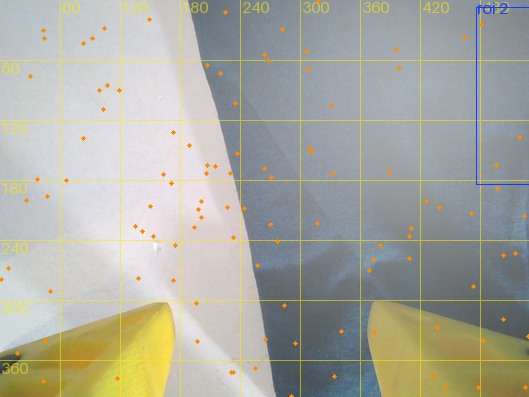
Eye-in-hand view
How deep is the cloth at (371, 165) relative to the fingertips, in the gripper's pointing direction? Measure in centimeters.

Roughly 3.7 centimeters ahead of the tips.

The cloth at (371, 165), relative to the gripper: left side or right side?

Right.

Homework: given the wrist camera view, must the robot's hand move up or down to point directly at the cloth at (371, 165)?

Shift up, then it points at the cloth at (371, 165).

